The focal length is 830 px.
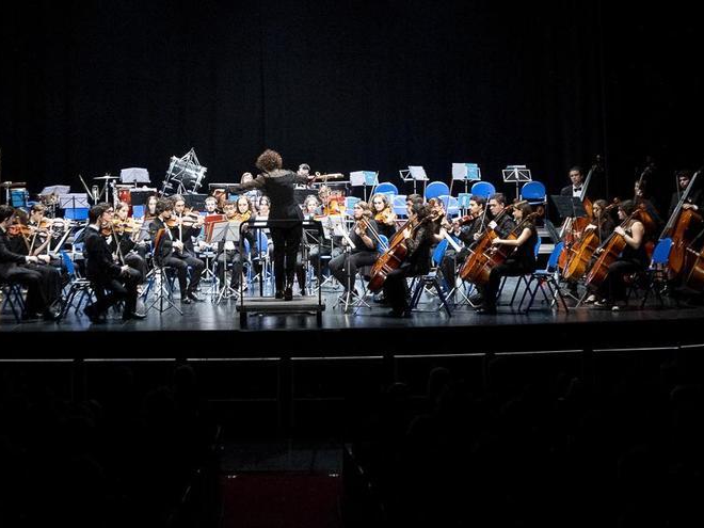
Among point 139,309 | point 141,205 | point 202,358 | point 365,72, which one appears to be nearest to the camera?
point 202,358

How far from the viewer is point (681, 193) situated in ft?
33.1

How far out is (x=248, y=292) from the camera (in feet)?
34.6

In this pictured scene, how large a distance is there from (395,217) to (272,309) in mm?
2918

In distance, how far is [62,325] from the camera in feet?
25.4

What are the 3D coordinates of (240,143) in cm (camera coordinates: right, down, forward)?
(-202, -218, 1489)

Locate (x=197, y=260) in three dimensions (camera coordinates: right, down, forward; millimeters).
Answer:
(-1894, -39, 10081)

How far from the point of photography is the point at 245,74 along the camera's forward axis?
14790 mm

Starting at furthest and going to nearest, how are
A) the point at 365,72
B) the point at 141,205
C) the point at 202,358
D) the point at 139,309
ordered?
the point at 365,72 → the point at 141,205 → the point at 139,309 → the point at 202,358

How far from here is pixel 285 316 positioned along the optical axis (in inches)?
323

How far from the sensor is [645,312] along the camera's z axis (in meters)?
8.44

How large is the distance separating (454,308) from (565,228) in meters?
1.97

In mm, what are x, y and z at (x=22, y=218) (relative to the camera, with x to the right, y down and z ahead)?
(-3632, -507, 8961)

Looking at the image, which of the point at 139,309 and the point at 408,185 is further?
the point at 408,185

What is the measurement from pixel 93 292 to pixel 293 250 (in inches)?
93.8

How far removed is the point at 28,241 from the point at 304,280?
312 centimetres

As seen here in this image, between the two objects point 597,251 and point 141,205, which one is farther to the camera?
point 141,205

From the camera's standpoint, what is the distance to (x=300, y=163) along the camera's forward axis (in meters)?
15.0

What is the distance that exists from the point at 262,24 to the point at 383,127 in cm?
285

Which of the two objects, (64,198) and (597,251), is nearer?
(597,251)

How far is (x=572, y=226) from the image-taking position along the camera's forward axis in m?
9.97

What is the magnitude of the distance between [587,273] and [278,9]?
8.25m

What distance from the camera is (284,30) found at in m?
14.8
